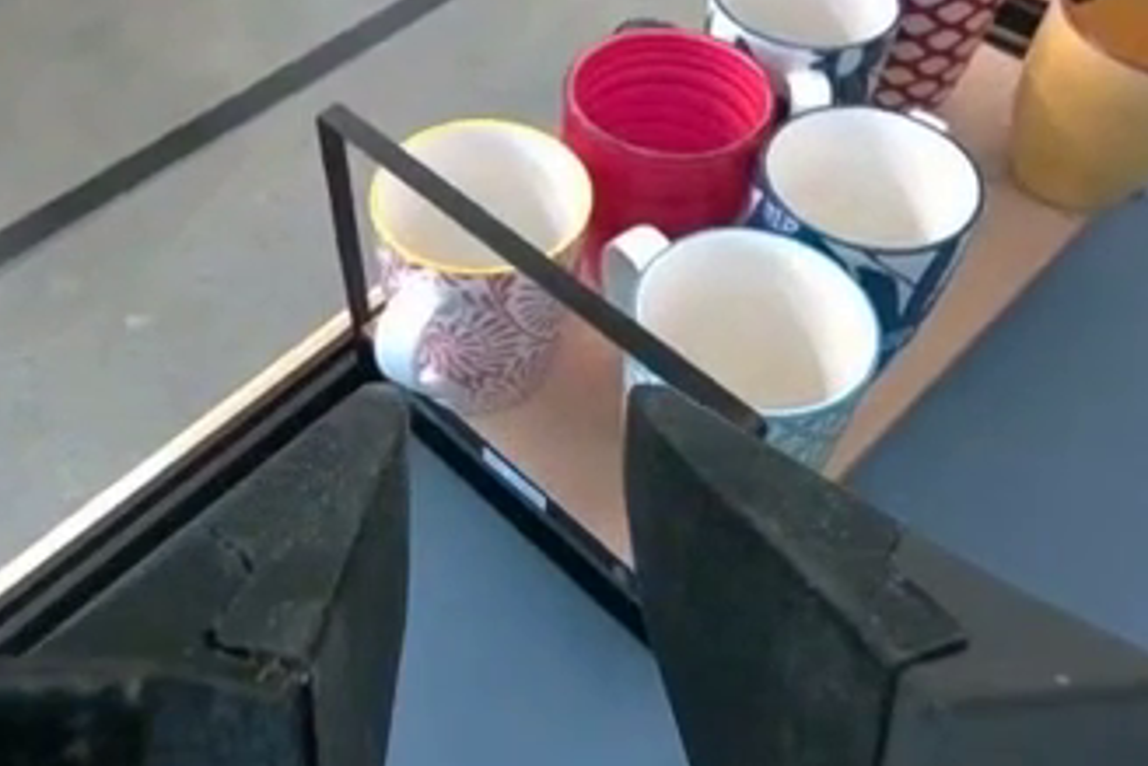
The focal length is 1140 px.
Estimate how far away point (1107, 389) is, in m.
0.547
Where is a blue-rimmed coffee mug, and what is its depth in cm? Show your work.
Location: (869, 183)
Edge pixels: (800, 120), (947, 279)
Span in the image = √((947 - 800)² + (279 - 120)²) = 217 px
True span ≈ 8.4 cm
Distance from the camera = focal length × true span / span in the image = 1140 × 8.4 / 217 = 44.1 cm
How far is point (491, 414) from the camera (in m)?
0.496
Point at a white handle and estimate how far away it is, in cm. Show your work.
Location: (418, 299)
Edge pixels: (406, 281), (422, 392)
Span in the image = √((422 - 406)² + (392 - 281)²) = 112 px
True span ≈ 4.4 cm
Distance from the camera = focal length × true span / span in the image = 1140 × 4.4 / 112 = 44.8 cm
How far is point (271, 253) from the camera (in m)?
1.824
